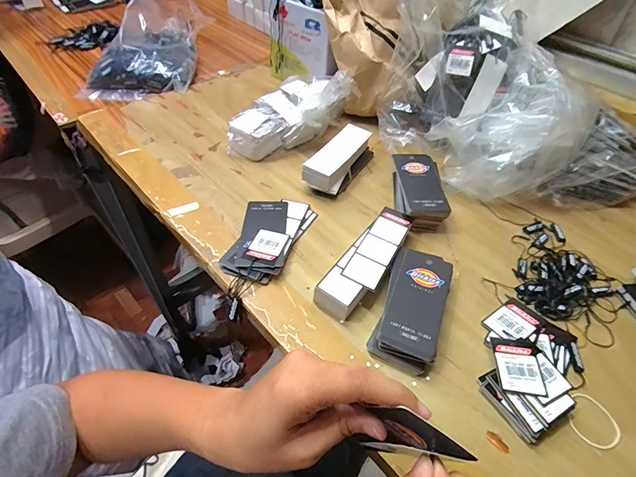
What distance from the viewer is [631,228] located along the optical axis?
46.9 cm

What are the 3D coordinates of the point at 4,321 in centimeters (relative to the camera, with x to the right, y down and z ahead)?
(-41.7, 11.1, 47.3)

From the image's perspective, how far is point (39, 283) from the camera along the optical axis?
2.097 feet

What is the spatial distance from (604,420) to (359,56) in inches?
19.44

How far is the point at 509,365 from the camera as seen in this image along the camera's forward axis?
30.6 cm

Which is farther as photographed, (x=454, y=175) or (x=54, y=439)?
(x=454, y=175)

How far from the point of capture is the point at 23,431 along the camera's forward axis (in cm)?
23.7

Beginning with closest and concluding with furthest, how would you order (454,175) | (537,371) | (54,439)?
(54,439) < (537,371) < (454,175)

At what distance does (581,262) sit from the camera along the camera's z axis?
0.41m

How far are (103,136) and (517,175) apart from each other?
56.8 centimetres

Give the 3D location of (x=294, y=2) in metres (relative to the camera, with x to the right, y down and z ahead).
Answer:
(-0.036, -0.371, 0.558)

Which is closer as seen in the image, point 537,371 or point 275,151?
point 537,371

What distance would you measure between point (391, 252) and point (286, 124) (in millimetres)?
242

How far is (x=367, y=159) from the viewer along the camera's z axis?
1.703 ft

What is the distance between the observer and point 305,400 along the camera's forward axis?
0.576ft

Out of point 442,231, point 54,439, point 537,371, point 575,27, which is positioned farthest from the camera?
point 575,27

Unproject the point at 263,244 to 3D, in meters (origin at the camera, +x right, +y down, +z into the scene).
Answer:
(-0.059, 0.007, 0.384)

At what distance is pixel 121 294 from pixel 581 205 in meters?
1.41

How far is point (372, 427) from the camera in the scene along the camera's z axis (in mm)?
184

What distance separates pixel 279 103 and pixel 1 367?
500mm

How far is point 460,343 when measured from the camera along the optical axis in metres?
0.34

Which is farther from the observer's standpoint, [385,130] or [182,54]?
[182,54]

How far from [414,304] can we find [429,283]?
0.101ft
